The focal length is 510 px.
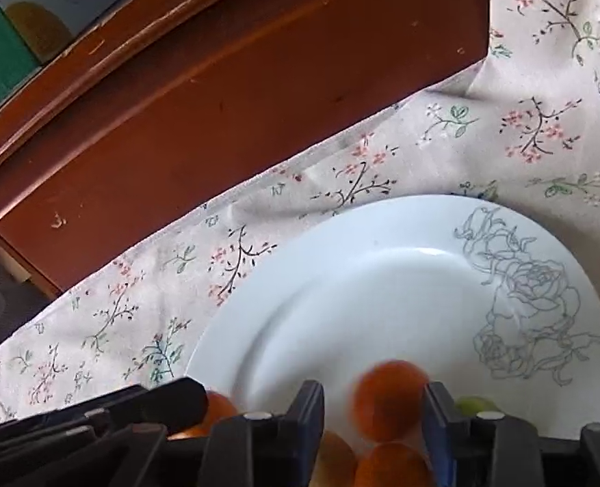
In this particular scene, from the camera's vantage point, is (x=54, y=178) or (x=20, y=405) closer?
(x=54, y=178)

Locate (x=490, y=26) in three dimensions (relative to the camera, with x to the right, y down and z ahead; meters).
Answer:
(0.120, -0.145, 0.297)

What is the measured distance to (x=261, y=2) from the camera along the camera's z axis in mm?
279

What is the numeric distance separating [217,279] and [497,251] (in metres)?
0.180

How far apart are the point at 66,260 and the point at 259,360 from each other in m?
0.231

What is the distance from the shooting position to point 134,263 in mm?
391

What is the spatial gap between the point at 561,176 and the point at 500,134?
0.172 feet

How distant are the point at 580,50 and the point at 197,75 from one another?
0.232 metres

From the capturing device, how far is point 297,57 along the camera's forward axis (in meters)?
0.307

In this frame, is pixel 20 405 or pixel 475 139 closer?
pixel 475 139

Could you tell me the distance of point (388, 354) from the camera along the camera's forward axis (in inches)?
8.84

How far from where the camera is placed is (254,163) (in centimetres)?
35.8

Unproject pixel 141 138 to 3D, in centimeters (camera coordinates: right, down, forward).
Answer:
(-11.0, -7.2, 33.5)

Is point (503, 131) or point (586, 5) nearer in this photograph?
point (586, 5)

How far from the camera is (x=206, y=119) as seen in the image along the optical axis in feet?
1.084

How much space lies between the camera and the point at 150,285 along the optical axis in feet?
1.191

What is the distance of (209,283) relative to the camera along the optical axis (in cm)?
33.1
